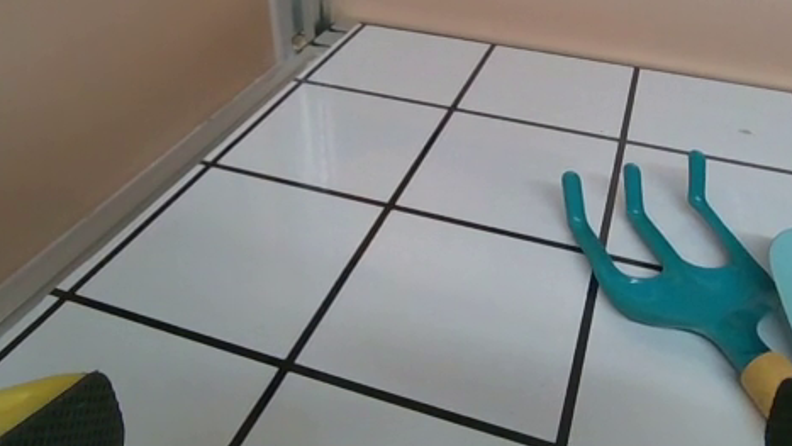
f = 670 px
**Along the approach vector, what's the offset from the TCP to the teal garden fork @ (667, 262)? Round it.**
17 centimeters.

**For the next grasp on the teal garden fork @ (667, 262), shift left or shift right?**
Right.

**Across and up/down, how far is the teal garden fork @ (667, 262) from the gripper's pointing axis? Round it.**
Right by 10 centimeters / down by 9 centimeters.

